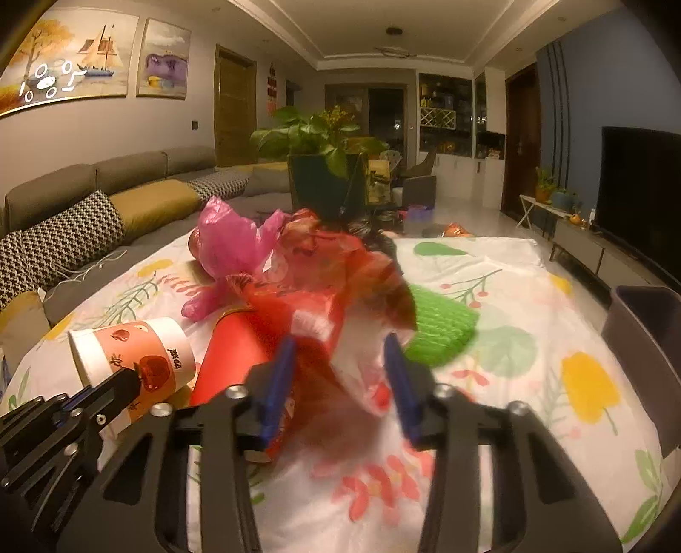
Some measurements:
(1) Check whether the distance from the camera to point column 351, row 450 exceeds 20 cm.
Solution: no
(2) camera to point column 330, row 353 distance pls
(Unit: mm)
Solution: 116 mm
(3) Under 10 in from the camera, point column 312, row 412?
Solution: yes
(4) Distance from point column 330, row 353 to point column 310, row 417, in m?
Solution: 0.065 m
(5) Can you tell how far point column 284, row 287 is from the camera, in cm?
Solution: 15.2 cm
